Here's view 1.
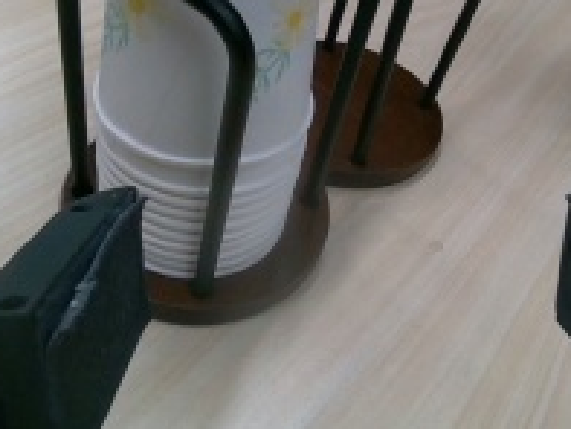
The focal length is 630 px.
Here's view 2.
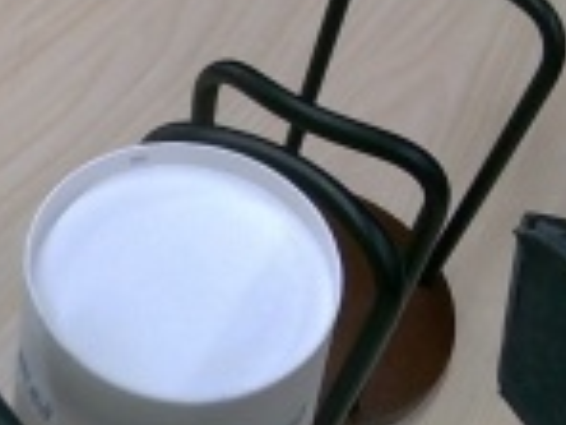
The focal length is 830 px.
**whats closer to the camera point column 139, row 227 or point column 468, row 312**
Point column 139, row 227

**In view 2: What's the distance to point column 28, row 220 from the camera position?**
Roughly 317mm

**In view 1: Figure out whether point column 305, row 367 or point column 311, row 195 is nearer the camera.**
Point column 305, row 367

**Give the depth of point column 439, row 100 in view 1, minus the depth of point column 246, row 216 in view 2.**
191mm

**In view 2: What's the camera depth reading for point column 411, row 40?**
Roughly 437mm

